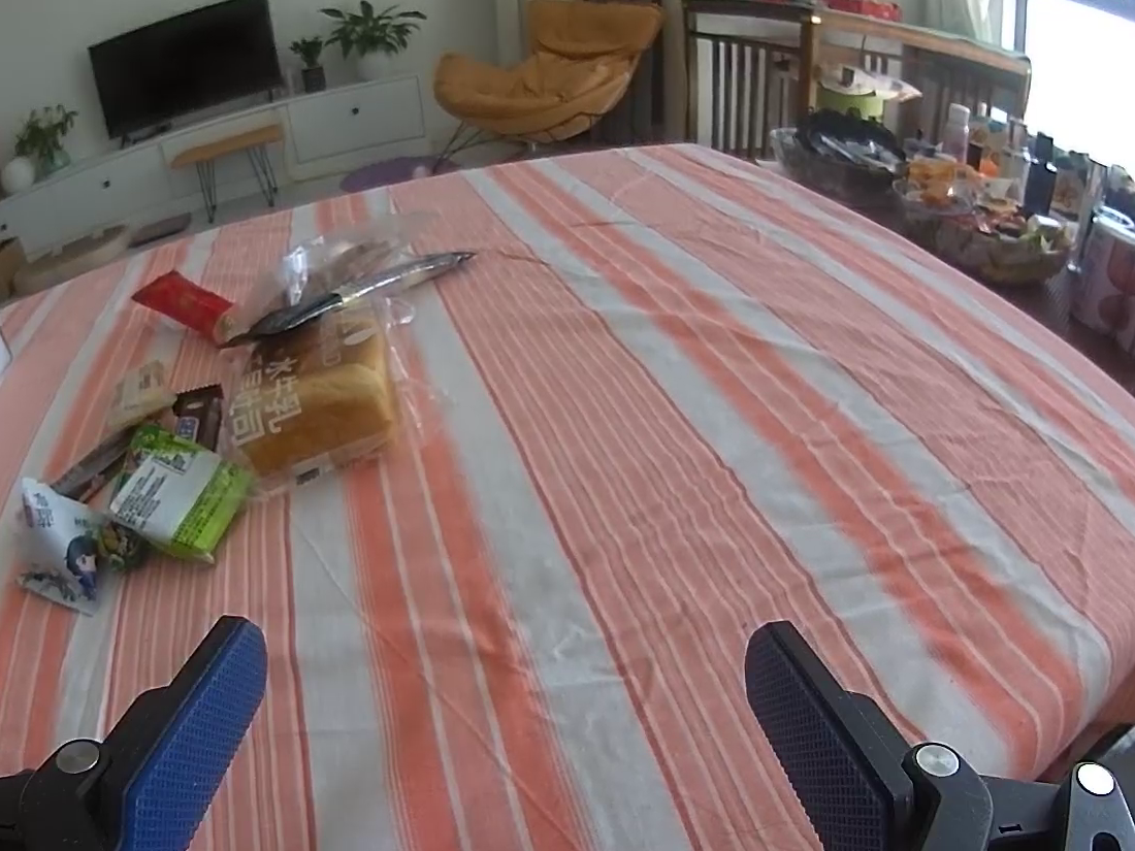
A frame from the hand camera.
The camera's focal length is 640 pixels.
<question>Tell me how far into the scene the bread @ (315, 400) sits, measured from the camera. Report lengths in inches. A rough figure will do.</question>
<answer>I'd estimate 10 inches.</answer>
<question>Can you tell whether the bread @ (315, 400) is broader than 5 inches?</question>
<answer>No</answer>
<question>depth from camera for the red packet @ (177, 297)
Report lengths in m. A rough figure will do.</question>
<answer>Somewhere near 0.41 metres.</answer>
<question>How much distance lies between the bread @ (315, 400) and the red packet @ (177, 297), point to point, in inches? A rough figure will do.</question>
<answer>My estimate is 9 inches.</answer>
